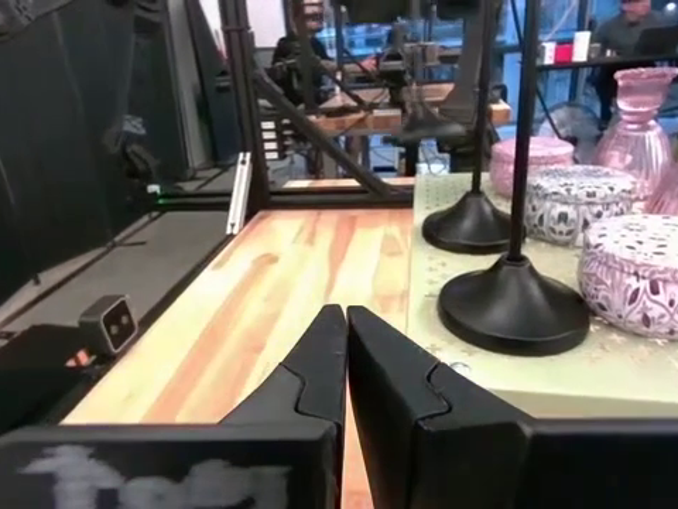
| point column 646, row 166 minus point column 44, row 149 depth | -224.2 centimetres. |
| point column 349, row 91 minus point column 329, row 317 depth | 202.6 centimetres. |
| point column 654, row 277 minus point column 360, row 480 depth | -11.7 centimetres. |
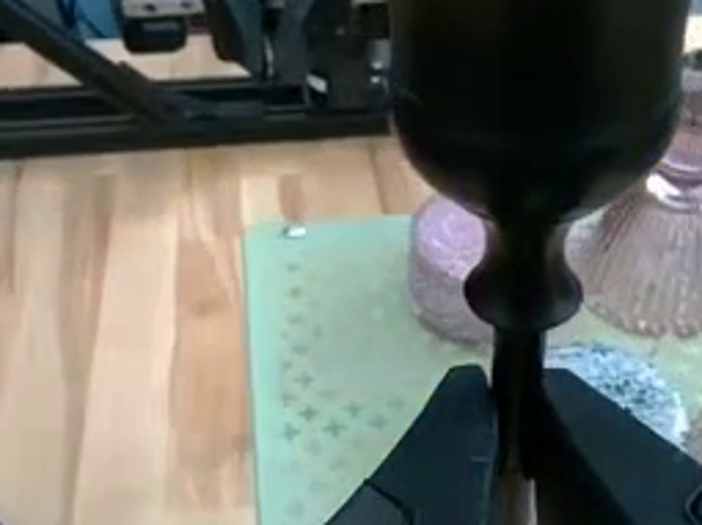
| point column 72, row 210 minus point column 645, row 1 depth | 56.6 centimetres. |
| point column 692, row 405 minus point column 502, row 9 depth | 24.3 centimetres. |
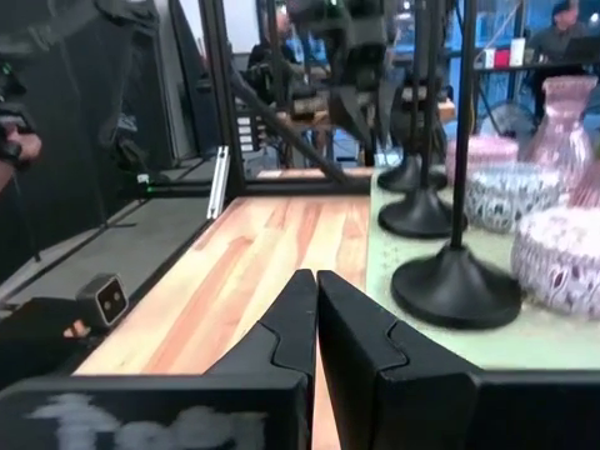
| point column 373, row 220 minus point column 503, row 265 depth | 8.0 centimetres. |
